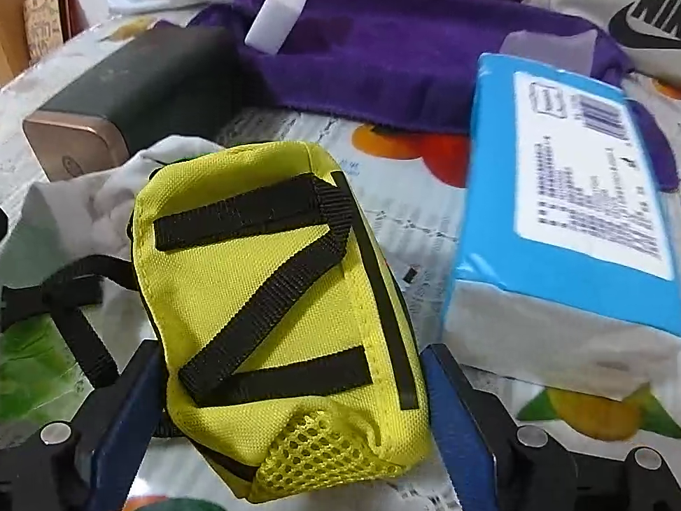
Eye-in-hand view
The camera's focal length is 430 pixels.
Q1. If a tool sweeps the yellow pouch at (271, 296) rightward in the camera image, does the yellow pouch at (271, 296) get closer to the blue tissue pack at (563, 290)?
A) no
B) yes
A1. B) yes

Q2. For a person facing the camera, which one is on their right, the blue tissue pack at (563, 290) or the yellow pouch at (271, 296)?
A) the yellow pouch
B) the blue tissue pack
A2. A) the yellow pouch

